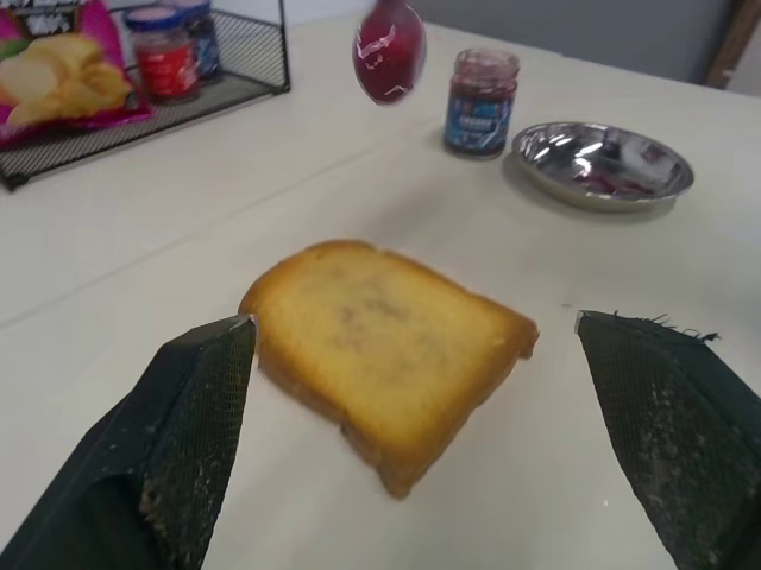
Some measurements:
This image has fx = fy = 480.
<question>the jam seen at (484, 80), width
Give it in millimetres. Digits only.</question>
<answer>54</answer>
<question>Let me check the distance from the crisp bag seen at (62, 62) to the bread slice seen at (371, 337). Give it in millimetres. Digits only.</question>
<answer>381</answer>
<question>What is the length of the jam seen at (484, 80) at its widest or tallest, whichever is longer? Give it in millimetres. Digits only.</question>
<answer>88</answer>
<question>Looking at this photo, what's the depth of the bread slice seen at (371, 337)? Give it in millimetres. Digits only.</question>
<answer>225</answer>
